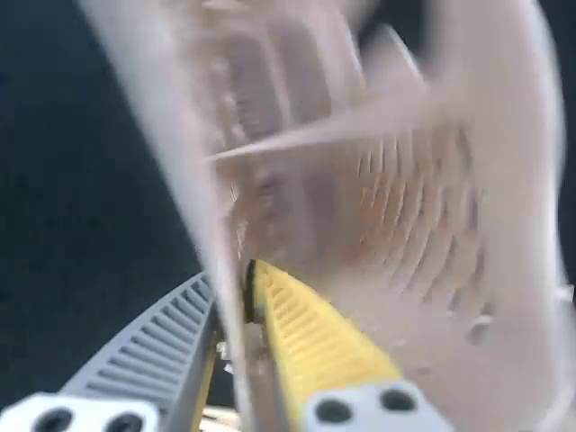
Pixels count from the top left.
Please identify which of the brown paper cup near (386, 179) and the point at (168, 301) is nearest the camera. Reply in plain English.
Should be the point at (168, 301).
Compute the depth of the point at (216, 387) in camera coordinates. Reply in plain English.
0.247 metres or so.
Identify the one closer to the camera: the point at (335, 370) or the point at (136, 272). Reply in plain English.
The point at (335, 370) sits closer.
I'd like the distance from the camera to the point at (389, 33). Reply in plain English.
Somewhere near 0.253 metres.
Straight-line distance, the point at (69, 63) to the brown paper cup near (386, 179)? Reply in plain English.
About 0.183 metres apart.
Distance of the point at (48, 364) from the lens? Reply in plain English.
I'd estimate 0.238 metres.
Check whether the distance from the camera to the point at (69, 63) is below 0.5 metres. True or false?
True
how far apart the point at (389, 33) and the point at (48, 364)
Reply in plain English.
They're about 0.283 metres apart.
